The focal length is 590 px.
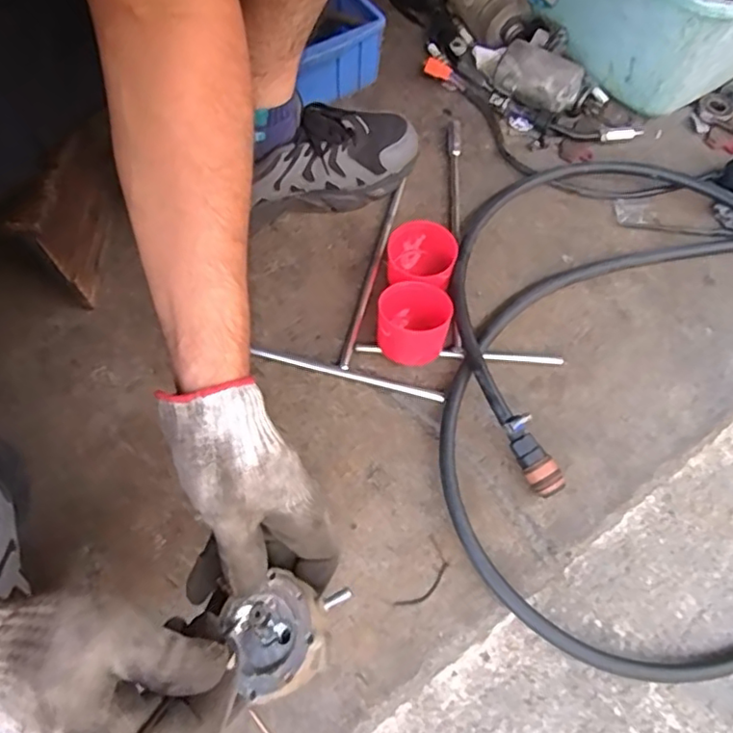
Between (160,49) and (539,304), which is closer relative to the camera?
(160,49)

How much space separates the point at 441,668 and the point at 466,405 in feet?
0.728

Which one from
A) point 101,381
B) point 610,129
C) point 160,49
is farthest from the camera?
point 610,129

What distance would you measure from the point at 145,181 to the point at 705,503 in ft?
1.739

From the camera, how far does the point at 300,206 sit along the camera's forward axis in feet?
2.151

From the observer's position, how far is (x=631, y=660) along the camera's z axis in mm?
480

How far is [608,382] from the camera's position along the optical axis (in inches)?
22.65

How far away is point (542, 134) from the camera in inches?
27.90

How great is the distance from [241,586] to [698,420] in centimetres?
44.6

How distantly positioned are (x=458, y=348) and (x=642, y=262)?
0.237m

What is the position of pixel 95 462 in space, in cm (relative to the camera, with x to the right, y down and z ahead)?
(-24.0, 8.5, 51.9)

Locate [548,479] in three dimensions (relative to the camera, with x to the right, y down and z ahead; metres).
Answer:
(0.153, 0.095, 0.504)

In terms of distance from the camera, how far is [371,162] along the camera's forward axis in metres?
0.624

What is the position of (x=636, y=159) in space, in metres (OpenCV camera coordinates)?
(0.318, -0.245, 0.697)

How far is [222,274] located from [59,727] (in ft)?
0.763

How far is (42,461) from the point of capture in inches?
20.42

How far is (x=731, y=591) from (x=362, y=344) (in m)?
0.386

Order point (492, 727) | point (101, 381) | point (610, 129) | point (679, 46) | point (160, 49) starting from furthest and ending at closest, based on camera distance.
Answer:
point (610, 129) → point (679, 46) → point (101, 381) → point (492, 727) → point (160, 49)

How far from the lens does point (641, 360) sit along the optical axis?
58.7 cm

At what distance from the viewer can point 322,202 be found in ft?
2.097

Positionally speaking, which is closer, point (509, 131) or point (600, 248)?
point (600, 248)

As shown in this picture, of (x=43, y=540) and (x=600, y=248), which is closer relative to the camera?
(x=43, y=540)

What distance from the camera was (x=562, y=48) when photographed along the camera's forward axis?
72.4cm
